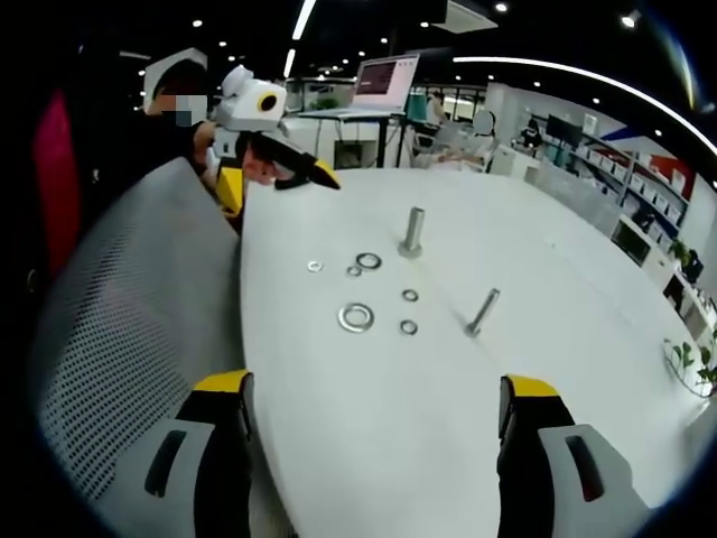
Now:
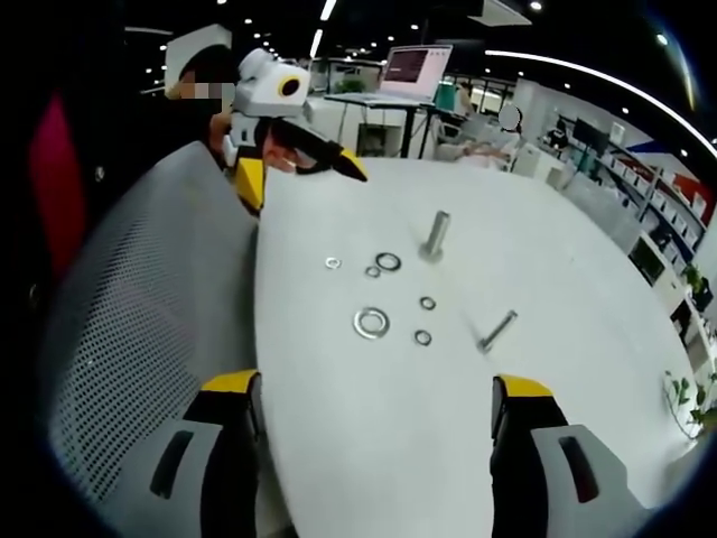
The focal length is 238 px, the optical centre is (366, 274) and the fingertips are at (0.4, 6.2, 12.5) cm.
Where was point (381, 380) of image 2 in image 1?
[370, 371]
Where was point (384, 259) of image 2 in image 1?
[364, 259]
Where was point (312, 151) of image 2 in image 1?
[289, 164]
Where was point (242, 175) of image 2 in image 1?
[224, 183]
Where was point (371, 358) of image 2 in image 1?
[358, 350]
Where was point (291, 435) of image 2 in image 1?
[285, 434]
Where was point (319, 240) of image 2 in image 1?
[301, 246]
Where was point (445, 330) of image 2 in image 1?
[430, 318]
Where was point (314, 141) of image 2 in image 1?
[290, 154]
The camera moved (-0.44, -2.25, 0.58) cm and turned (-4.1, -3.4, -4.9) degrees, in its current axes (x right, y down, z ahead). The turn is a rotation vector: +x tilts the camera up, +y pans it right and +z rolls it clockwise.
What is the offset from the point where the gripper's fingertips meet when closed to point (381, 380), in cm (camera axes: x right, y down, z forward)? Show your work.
Match in image 1: (370, 371)
Lens distortion: too large to triangulate
Estimated depth ≈ 19.2 cm
Right of the camera ≈ 1.3 cm
Down from the camera ≈ 9.2 cm
From the fingertips = (right, down, depth) − fingertips = (1.3, 9.2, 19.2) − (0.4, 6.2, 12.5) = (0.9, 3.0, 6.7) cm
Is that point where the fingertips would close? no
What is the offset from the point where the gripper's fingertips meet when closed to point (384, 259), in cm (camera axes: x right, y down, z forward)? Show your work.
Match in image 1: (364, 259)
Lens distortion: small
Without the rotation = (364, 259) rotated by (4.1, 3.4, 4.9) degrees = (380, 242)
Shift in y = 242 − 259 = -17 px
Pixels from centre = 242 − 274 = -32 px
Depth = (focal length × move down − pixels from centre × move ahead) / shift = (238 × (-2.25) − (-32) × 0.58) / (-17) = (-535.5 − (-18.56)) / (-17) = -516.94 / (-17) = 30.4 cm
Right of the camera = (x − centre x) × depth / focal length = (384 − 366) × 30.4 / 238 = 2.3 cm
Down from the camera = (y − centre y) × depth / focal length = (259 − 274) × 30.4 / 238 = -1.9 cm
From the fingertips = (right, down, depth) − fingertips = (2.3, -1.9, 30.4) − (0.4, 6.2, 12.5) = (1.9, -8.1, 17.9) cm
Is that point where the fingertips would close? no
